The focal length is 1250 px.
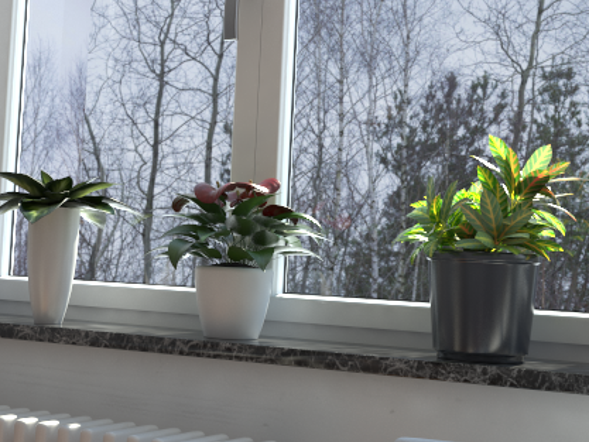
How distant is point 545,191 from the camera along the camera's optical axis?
7.00 feet

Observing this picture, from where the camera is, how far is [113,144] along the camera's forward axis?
109 inches

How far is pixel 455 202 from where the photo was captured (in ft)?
7.11

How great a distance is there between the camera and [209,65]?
266 cm

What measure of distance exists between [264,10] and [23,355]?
2.82 feet

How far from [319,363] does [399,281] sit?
1.06 ft

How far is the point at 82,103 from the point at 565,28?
1105 millimetres

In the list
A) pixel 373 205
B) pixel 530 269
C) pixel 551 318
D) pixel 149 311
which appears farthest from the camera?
pixel 149 311

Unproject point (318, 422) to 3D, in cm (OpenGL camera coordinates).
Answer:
(4, -35, -222)

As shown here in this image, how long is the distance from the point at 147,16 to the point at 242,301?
2.48 ft

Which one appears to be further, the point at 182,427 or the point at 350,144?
the point at 350,144

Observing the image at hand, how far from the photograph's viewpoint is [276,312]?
252 centimetres

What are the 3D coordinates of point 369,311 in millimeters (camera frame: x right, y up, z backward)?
(143, -173, -2422)

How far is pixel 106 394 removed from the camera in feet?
7.99

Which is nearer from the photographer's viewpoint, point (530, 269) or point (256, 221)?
point (530, 269)

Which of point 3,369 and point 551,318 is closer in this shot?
point 551,318

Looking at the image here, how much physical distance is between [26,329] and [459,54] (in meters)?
1.01

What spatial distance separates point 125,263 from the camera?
274 cm

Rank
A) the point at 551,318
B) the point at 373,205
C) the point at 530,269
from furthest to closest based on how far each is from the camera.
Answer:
the point at 373,205, the point at 551,318, the point at 530,269

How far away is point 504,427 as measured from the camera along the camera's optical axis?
81.4 inches

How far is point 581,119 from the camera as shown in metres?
2.29

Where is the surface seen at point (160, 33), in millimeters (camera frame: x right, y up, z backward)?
(-295, 413, -2726)

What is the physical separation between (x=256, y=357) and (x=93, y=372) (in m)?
0.38
